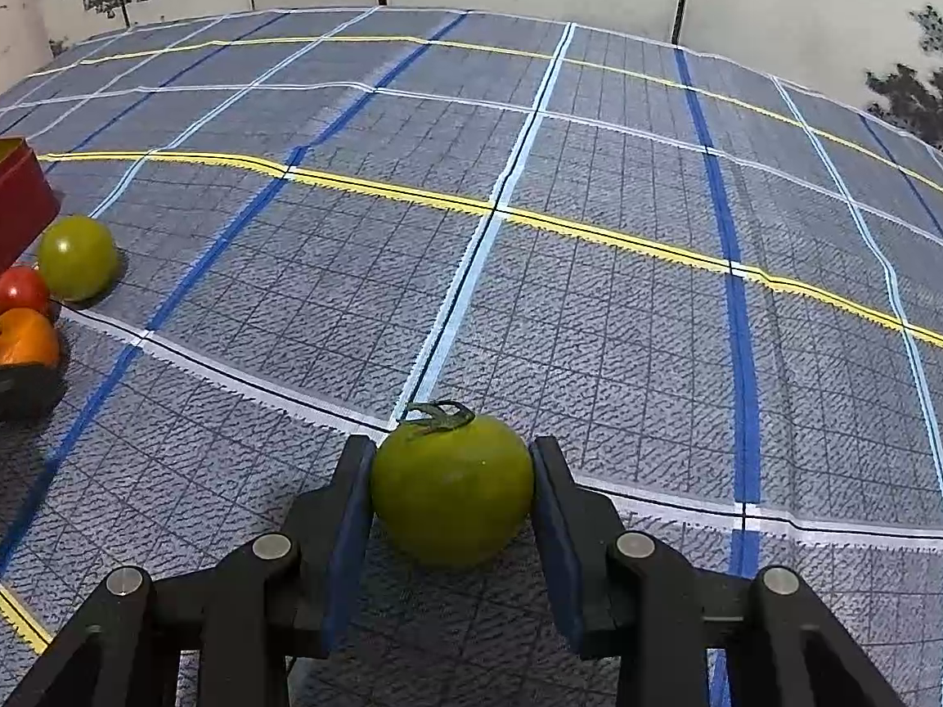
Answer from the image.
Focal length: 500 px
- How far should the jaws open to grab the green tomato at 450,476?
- 34 millimeters.
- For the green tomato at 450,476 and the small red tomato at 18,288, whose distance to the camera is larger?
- The small red tomato.
